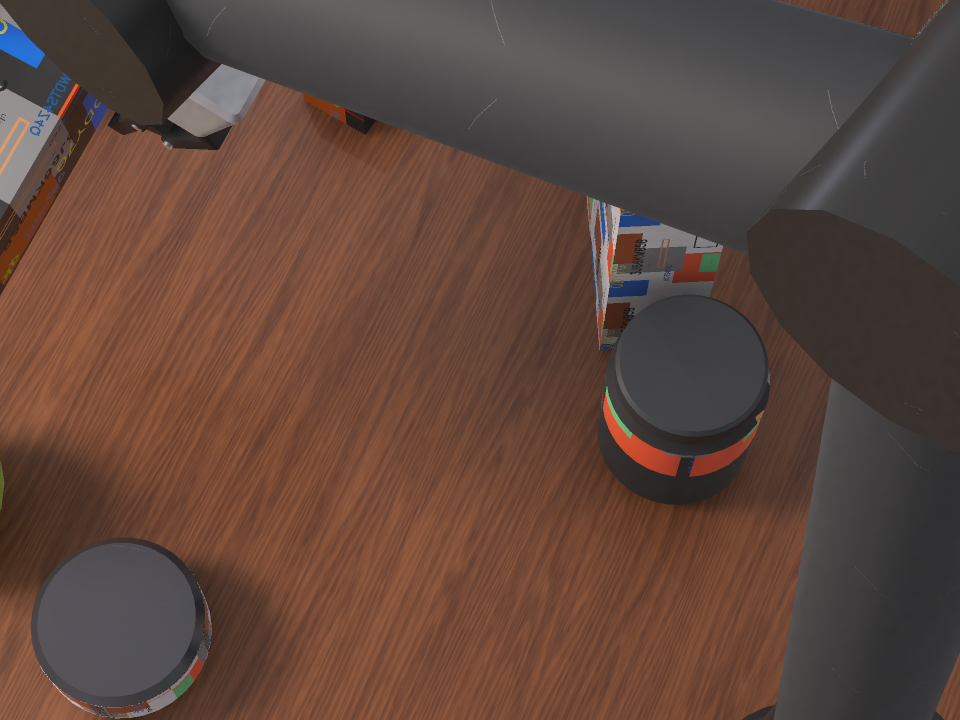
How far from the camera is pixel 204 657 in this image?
0.997m

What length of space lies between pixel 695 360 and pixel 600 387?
11.2 cm

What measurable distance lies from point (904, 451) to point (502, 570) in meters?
0.544

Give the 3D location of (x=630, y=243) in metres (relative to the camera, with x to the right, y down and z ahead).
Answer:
(0.071, -0.055, 0.946)

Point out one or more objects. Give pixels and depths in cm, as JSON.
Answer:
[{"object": "jar", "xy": [682, 399], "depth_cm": 95.0}]

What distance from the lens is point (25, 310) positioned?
1078 millimetres

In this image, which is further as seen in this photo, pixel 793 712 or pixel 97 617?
pixel 97 617

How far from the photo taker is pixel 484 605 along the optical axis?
1.018m

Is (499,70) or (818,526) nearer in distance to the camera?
(499,70)

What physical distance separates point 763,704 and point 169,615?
0.972 feet

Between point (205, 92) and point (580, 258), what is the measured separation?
1.333 feet

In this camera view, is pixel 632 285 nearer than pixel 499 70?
No

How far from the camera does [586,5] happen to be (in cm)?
47.1

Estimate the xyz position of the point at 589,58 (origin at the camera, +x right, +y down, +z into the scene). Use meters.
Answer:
(0.025, -0.070, 0.466)

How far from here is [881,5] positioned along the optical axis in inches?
45.28

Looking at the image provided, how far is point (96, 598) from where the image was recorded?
3.224 feet

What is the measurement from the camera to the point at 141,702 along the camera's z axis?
969 mm

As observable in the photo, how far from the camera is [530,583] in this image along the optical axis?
1022mm
